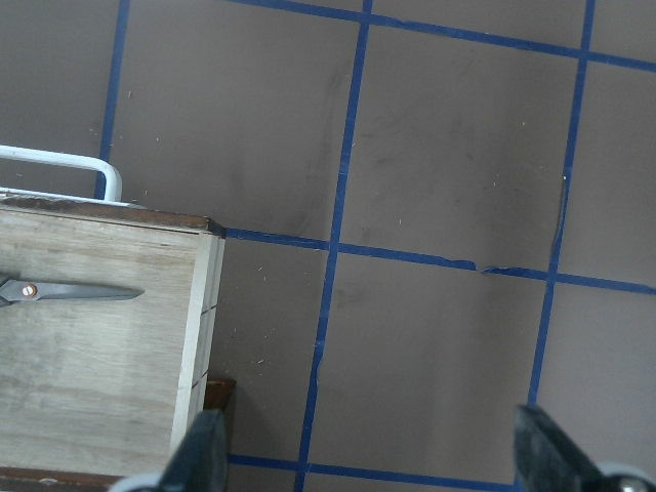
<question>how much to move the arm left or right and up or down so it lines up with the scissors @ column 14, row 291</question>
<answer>left: 25.5 cm, up: 0.3 cm</answer>
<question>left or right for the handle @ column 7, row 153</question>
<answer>left</answer>
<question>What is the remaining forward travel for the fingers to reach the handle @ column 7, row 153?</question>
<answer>approx. 19.1 cm</answer>
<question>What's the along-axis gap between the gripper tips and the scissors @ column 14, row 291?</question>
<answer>approx. 20.1 cm</answer>
